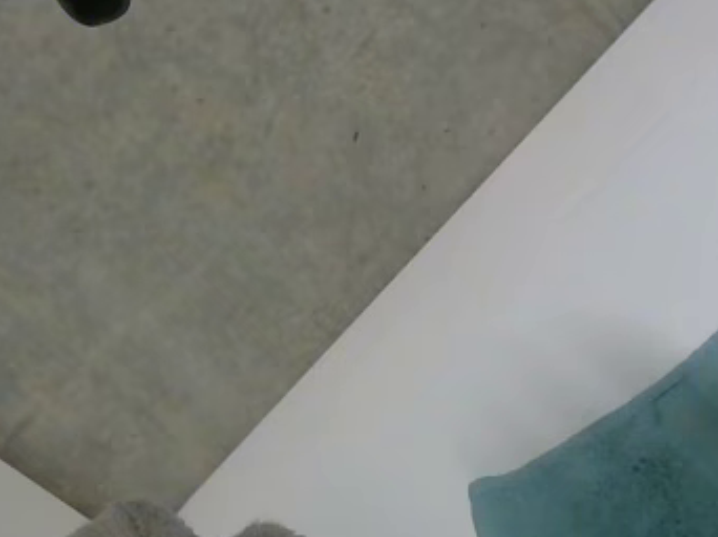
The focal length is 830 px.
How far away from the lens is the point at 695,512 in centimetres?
25.8

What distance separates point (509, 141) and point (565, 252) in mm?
212

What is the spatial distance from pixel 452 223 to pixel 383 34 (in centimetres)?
15.4

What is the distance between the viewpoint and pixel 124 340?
2.105 feet

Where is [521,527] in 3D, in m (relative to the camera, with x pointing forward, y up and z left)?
(0.314, -0.097, -0.062)

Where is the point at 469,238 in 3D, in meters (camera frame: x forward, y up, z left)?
(0.589, 0.022, -0.080)

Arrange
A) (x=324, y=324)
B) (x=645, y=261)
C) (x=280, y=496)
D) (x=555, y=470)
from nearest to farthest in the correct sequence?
(x=555, y=470)
(x=645, y=261)
(x=280, y=496)
(x=324, y=324)

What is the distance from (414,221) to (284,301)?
0.12 metres

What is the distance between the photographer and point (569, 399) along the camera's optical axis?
36.0cm

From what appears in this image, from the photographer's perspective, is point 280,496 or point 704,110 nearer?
point 704,110

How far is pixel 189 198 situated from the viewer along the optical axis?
2.037ft

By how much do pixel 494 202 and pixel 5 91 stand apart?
0.35 meters

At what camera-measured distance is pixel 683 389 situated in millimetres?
302

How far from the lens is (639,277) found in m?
0.38

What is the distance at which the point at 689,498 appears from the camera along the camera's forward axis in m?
0.26

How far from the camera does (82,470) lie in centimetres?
66.4

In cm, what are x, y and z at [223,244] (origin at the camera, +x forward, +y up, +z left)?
(63.4, 1.9, 10.2)

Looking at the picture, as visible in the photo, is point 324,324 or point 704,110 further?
point 324,324

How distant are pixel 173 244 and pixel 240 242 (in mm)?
49

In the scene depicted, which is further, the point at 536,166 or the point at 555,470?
the point at 536,166

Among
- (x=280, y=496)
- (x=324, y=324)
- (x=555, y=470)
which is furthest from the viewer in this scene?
(x=324, y=324)

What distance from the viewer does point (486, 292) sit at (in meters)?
0.50

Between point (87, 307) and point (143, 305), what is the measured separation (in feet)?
0.13
